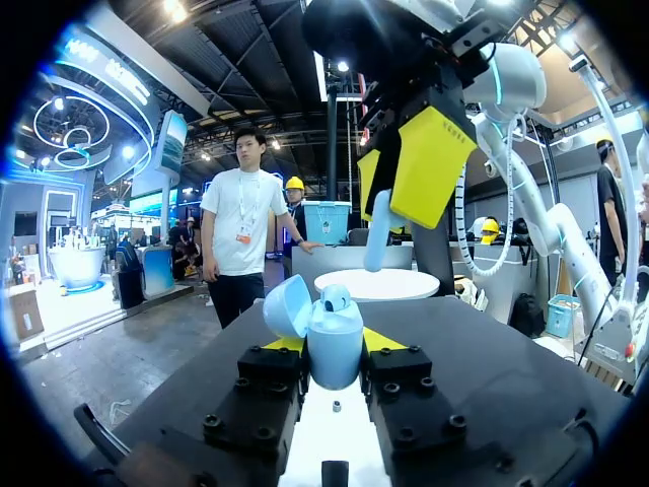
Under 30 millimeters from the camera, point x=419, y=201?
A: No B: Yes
A
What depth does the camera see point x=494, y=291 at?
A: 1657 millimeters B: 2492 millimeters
A
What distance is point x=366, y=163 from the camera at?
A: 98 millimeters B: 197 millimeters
A
